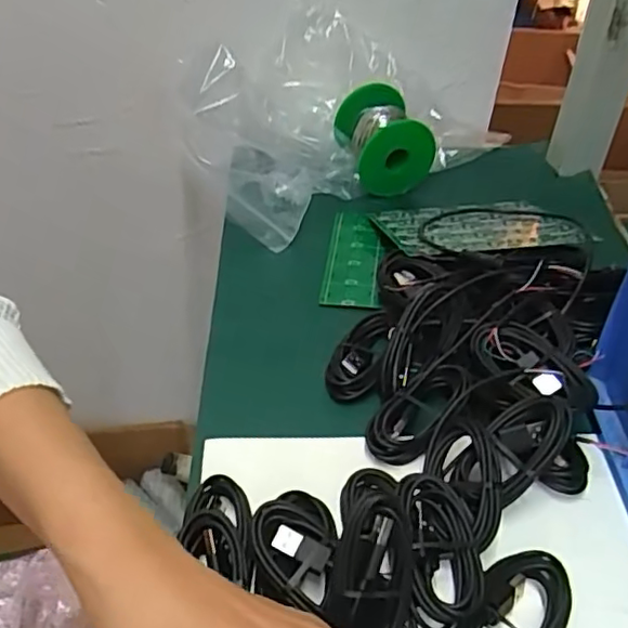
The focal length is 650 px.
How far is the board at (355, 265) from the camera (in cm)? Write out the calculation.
Endpoints: (358, 209), (347, 308)
True size ≈ 7.9 cm
Size in the image = √((358 − 347)² + (308 − 209)²) = 100 px
Distance from the camera = focal length × true size ÷ size in the image = 650 × 7.9 ÷ 100 = 51.4 cm
